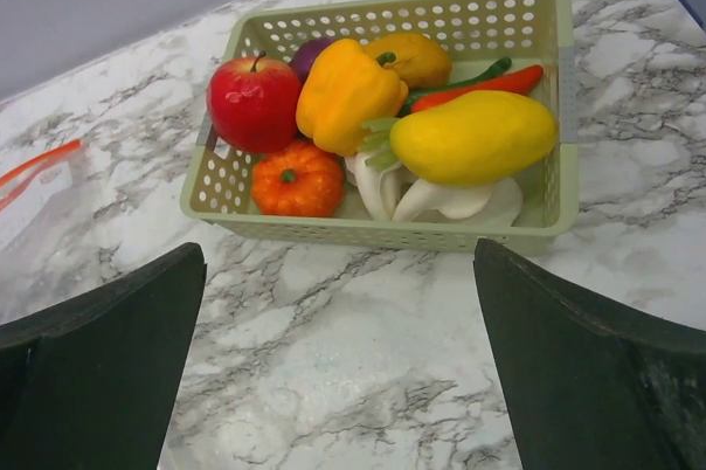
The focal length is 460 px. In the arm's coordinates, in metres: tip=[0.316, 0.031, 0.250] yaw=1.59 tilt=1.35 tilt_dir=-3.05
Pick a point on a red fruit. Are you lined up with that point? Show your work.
Red fruit: pixel (253, 90)
Spot straight below the gripper: (439, 349)
Offset right in the picture ≈ -0.108 m
Offset up in the picture ≈ 0.176 m
Picture right, in the arm's axes = (cos(yaw), sin(yaw)) = (cos(1.59), sin(1.59)) = (-0.019, 1.000)
Picture up, in the arm's axes = (-sin(yaw), cos(yaw)) = (-1.000, -0.019)
Move = offset right × picture right + offset up × picture up = -0.108 × (-0.019, 1.000) + 0.176 × (-1.000, -0.019) = (-0.174, -0.111) m
Goal = tip + move = (0.316, 0.031) + (-0.174, -0.111) = (0.142, -0.080) m
Distance to move = √((-0.174)² + (-0.111)²) = 0.206 m
Lined up (within 0.02 m)? 0.206 ≥ 0.02, so no
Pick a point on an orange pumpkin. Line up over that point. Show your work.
Orange pumpkin: pixel (297, 180)
Spot straight below the gripper: (439, 349)
Offset right in the picture ≈ -0.097 m
Offset up in the picture ≈ 0.130 m
Picture right, in the arm's axes = (cos(yaw), sin(yaw)) = (cos(1.59), sin(1.59)) = (-0.019, 1.000)
Picture up, in the arm's axes = (-sin(yaw), cos(yaw)) = (-1.000, -0.019)
Move = offset right × picture right + offset up × picture up = -0.097 × (-0.019, 1.000) + 0.130 × (-1.000, -0.019) = (-0.128, -0.099) m
Goal = tip + move = (0.316, 0.031) + (-0.128, -0.099) = (0.188, -0.068) m
Distance to move = √((-0.128)² + (-0.099)²) = 0.162 m
Already lined up (within 0.02 m)? 0.162 ≥ 0.02, so no
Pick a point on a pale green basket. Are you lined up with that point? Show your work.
Pale green basket: pixel (520, 22)
Spot straight below the gripper: (439, 349)
Offset right in the picture ≈ 0.100 m
Offset up in the picture ≈ 0.253 m
Picture right, in the arm's axes = (cos(yaw), sin(yaw)) = (cos(1.59), sin(1.59)) = (-0.019, 1.000)
Picture up, in the arm's axes = (-sin(yaw), cos(yaw)) = (-1.000, -0.019)
Move = offset right × picture right + offset up × picture up = 0.100 × (-0.019, 1.000) + 0.253 × (-1.000, -0.019) = (-0.255, 0.095) m
Goal = tip + move = (0.316, 0.031) + (-0.255, 0.095) = (0.061, 0.126) m
Distance to move = √((-0.255)² + 0.095²) = 0.272 m
Lined up (within 0.02 m)? 0.272 ≥ 0.02, so no
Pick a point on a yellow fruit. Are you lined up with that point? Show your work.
Yellow fruit: pixel (484, 136)
Spot straight below the gripper: (439, 349)
Offset right in the picture ≈ 0.054 m
Offset up in the picture ≈ 0.114 m
Picture right, in the arm's axes = (cos(yaw), sin(yaw)) = (cos(1.59), sin(1.59)) = (-0.019, 1.000)
Picture up, in the arm's axes = (-sin(yaw), cos(yaw)) = (-1.000, -0.019)
Move = offset right × picture right + offset up × picture up = 0.054 × (-0.019, 1.000) + 0.114 × (-1.000, -0.019) = (-0.115, 0.052) m
Goal = tip + move = (0.316, 0.031) + (-0.115, 0.052) = (0.201, 0.083) m
Distance to move = √((-0.115)² + 0.052²) = 0.126 m
Lined up (within 0.02 m)? 0.126 ≥ 0.02, so no
